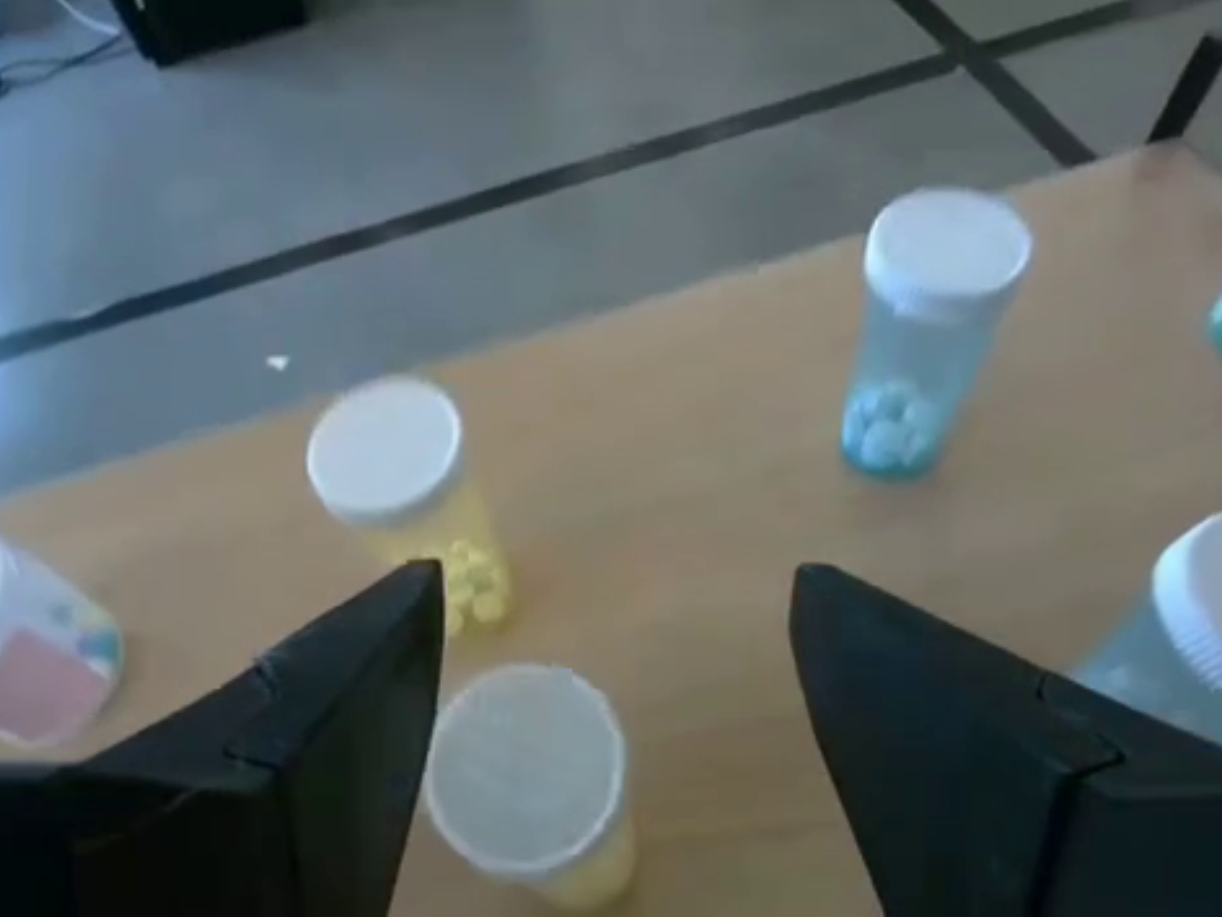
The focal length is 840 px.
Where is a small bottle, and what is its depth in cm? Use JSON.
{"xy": [951, 242], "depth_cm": 14.7}
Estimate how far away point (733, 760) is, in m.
0.167
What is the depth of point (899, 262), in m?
0.147
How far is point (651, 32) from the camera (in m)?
2.070
